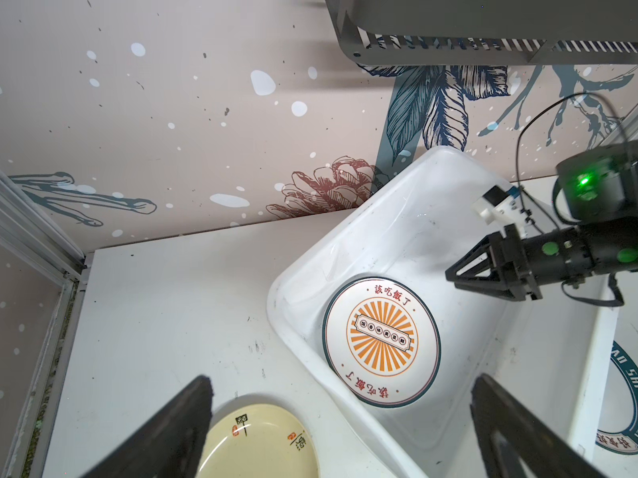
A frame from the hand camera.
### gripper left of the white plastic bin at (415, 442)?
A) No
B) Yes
B

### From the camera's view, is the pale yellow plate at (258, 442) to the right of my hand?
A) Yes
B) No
B

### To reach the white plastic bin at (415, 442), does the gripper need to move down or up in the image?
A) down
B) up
A

